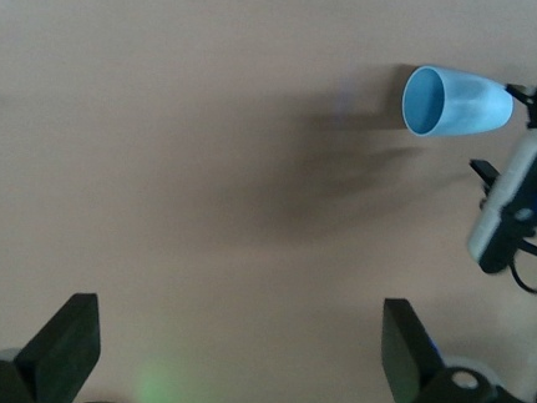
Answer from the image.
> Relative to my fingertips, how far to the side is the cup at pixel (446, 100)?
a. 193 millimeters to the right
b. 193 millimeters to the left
a
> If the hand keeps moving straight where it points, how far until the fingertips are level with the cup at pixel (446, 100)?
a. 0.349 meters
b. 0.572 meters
a
